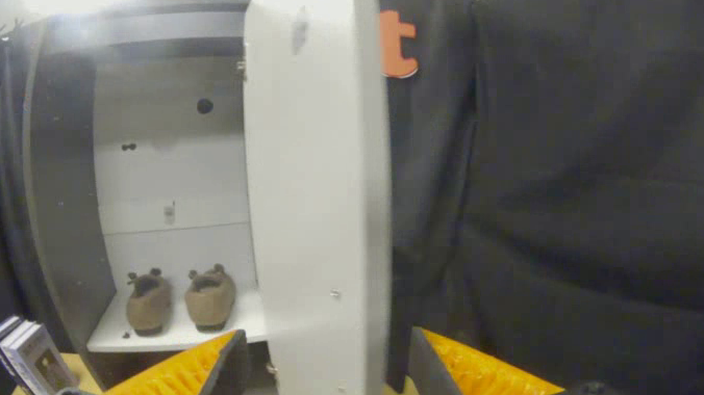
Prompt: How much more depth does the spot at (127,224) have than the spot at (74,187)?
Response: 17.1 cm

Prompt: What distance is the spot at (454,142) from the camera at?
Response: 98.3 cm

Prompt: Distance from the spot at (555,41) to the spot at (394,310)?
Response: 107.8 cm

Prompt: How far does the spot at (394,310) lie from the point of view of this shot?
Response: 107.4 cm

